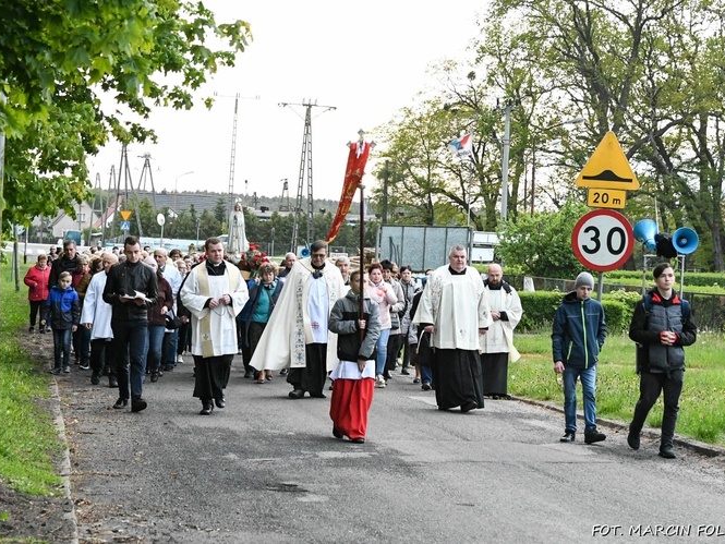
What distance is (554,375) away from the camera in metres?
18.7

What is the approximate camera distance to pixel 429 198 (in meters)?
69.1

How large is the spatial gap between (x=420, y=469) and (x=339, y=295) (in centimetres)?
636

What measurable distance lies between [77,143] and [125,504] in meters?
10.8

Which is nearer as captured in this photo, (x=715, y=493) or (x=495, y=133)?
(x=715, y=493)

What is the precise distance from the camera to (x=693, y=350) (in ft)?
78.4

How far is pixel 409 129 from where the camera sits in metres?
69.8

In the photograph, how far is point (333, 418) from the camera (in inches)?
458

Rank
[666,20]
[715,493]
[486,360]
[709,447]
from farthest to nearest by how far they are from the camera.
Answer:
1. [666,20]
2. [486,360]
3. [709,447]
4. [715,493]

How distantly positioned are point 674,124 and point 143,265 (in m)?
38.5

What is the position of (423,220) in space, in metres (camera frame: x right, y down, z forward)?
(3.58, -3.00, 71.50)

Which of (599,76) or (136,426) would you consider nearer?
(136,426)

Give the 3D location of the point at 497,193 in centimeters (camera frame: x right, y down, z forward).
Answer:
(709, -411, 6390)

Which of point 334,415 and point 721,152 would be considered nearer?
point 334,415

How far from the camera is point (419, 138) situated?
6900cm

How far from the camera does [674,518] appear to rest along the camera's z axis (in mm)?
8028

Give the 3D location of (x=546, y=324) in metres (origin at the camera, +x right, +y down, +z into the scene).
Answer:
(4.69, 1.33, 31.01)

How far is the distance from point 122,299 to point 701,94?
3819 cm

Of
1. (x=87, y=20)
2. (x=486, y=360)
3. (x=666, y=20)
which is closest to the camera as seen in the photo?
(x=87, y=20)

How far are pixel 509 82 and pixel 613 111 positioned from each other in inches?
267

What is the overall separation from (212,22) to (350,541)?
123 inches

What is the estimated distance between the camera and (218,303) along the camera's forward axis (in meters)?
13.8

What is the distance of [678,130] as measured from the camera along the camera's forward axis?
5298cm
